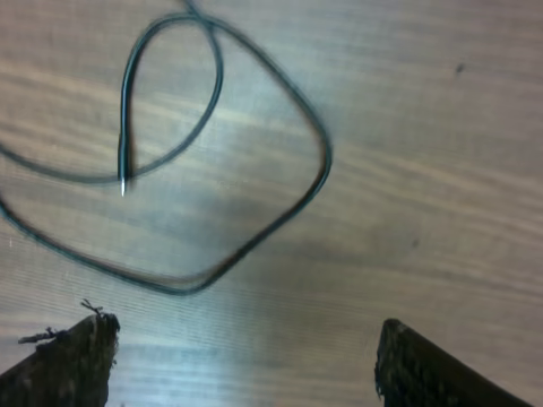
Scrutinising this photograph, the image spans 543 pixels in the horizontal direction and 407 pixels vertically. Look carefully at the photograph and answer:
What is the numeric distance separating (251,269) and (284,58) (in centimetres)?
13.9

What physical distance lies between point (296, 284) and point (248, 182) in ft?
0.256

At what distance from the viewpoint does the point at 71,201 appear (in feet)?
0.771

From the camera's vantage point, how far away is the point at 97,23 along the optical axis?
0.217 metres

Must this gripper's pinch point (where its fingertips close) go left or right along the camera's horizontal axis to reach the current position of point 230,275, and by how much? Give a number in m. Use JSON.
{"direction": "left", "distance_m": 0.023}

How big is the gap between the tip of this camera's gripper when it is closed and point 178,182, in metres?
0.160

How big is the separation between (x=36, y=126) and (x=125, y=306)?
0.438 ft

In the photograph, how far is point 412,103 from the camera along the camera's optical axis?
0.238 meters

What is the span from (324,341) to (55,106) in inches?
9.44

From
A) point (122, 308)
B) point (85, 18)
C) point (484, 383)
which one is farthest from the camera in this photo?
point (122, 308)

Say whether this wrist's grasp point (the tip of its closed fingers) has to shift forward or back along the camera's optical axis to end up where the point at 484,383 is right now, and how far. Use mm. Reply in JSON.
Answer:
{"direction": "back", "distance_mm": 30}

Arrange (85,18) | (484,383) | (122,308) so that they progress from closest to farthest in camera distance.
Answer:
(484,383) → (85,18) → (122,308)

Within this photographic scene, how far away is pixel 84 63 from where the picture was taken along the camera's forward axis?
22.1 cm

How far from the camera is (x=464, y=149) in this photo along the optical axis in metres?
0.245

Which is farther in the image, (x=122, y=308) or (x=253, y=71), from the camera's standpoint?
(x=122, y=308)

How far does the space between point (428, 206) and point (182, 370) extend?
0.206m

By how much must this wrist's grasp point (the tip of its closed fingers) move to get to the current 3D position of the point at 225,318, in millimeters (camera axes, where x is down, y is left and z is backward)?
(46, 26, -161)

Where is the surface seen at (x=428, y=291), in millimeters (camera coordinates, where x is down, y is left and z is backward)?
(61, -108, -261)

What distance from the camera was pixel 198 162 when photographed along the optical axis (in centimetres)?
23.6

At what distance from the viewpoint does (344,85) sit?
233mm

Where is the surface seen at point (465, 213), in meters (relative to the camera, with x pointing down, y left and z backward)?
(0.006, -0.130, -0.252)

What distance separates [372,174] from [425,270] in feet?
0.255

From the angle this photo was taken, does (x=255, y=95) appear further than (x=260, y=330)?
No

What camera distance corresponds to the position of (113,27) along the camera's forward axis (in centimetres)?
21.8

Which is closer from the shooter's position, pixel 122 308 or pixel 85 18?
pixel 85 18

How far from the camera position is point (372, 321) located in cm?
26.2

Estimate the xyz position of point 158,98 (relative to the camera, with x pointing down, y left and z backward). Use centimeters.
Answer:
(-6.6, 7.1, -22.7)
